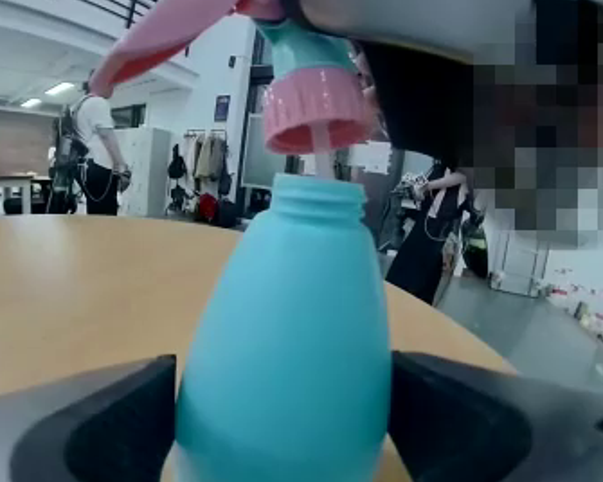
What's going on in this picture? A gripper holds a turquoise bottle by a wooden table while its pink spray top is held just above the open neck, with people wearing equipment in the room behind.
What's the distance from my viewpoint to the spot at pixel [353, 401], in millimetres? 65 millimeters.
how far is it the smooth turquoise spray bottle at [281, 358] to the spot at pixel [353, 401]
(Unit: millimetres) 23 millimeters.
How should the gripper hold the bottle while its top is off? Keep it upright and grip it gently but steadily so that nothing inside spills.
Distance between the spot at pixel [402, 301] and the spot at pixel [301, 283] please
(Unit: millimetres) 332 millimeters.
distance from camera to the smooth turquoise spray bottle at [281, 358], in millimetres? 63 millimeters.
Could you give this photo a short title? Spray bottle at a round table
